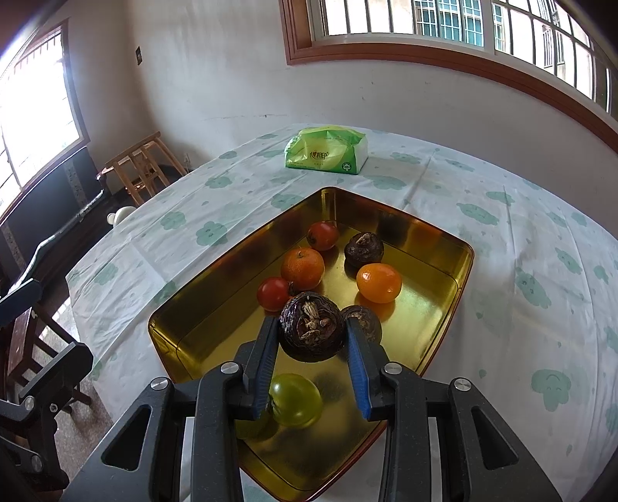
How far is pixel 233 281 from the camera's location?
0.22 meters

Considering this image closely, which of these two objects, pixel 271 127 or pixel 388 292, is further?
pixel 271 127

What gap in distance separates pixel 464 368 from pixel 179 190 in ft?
1.77

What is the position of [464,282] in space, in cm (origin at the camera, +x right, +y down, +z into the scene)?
(11.9, 1.6, 15.5)

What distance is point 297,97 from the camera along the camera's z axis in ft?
2.78

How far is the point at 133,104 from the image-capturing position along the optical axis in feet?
5.42

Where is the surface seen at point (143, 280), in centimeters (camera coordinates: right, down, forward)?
(-22.0, 2.5, 25.8)

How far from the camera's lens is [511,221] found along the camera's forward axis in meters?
0.27

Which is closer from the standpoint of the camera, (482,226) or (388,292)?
(388,292)

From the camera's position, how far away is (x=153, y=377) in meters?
0.17

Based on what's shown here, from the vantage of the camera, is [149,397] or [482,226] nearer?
[149,397]

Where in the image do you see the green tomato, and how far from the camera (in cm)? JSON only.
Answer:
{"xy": [296, 400], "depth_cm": 13.0}

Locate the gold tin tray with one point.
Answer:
[459,278]

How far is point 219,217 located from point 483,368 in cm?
37.1

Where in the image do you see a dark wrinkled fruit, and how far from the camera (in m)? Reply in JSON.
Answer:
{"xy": [310, 331], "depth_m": 0.108}

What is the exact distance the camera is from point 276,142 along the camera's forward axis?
55.1 centimetres

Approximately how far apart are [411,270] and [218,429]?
223mm

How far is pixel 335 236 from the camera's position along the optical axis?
0.25 m

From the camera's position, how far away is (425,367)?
0.12m

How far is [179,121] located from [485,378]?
2.22 meters
